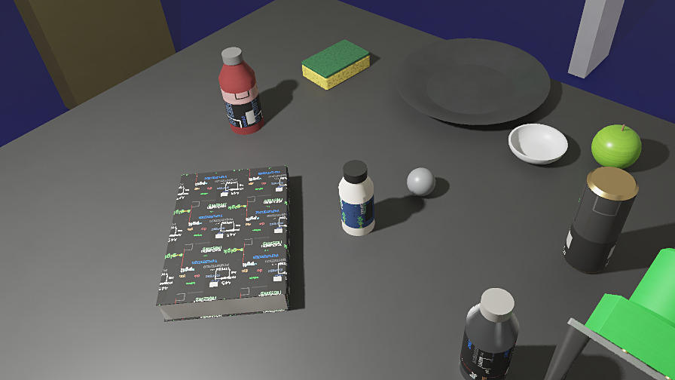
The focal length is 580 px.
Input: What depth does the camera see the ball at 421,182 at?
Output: The z-distance from the camera to the ball at 421,182 is 789 mm.
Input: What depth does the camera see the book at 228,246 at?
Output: The z-distance from the camera to the book at 228,246 is 728 mm.
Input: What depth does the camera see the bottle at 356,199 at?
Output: The z-distance from the camera to the bottle at 356,199 is 723 mm.
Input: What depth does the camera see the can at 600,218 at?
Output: The z-distance from the camera to the can at 600,218 is 636 mm.
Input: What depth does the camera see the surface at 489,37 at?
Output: The z-distance from the camera to the surface at 489,37 is 2553 mm.
